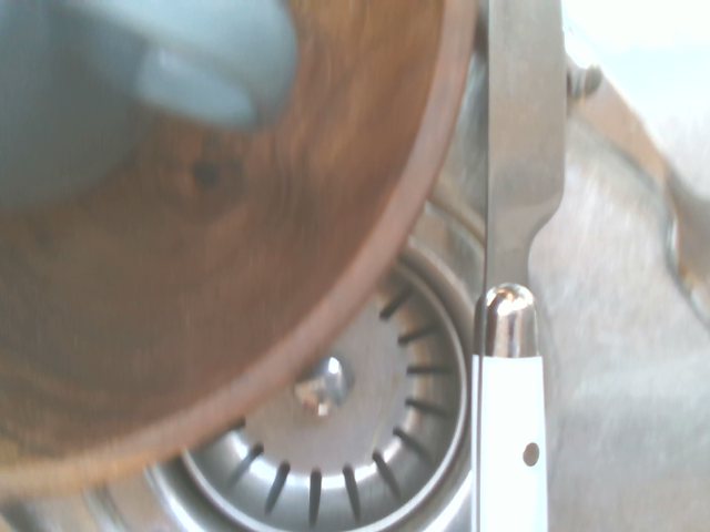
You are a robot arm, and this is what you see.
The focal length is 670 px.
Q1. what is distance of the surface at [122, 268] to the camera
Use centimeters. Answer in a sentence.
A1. From the viewpoint of this photo, the surface at [122, 268] is 15.5 centimeters away.

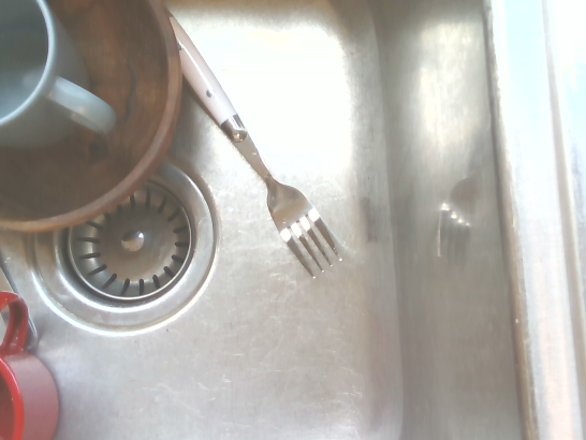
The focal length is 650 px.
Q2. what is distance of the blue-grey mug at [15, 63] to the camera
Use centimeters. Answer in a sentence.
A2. From the viewpoint of this photo, the blue-grey mug at [15, 63] is 39.8 centimeters away.

